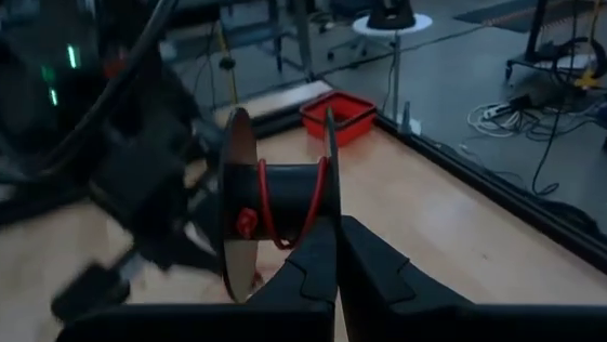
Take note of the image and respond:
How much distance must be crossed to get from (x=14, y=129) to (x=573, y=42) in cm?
278.0

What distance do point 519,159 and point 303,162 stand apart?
1.63 meters

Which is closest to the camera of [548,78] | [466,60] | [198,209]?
[198,209]

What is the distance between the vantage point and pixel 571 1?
3.34 metres

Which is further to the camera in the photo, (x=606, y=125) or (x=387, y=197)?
(x=606, y=125)

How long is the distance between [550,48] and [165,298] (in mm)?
3017

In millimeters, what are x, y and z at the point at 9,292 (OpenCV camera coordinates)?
(-387, 160, 456)

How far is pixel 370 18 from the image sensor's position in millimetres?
1826

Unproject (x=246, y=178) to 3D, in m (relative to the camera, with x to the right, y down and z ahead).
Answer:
(-0.020, 0.002, 0.121)

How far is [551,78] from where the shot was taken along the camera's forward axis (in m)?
2.36

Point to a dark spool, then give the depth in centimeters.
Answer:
(251, 206), 11.8 centimeters

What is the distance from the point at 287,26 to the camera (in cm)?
291.8

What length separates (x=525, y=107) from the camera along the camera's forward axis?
2214 millimetres

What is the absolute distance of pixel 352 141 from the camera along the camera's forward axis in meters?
0.67

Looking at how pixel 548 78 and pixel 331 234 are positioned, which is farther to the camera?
pixel 548 78

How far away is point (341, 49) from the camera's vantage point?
3369 millimetres

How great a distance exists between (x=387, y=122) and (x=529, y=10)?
4222mm

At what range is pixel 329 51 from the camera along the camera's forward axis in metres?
3.34
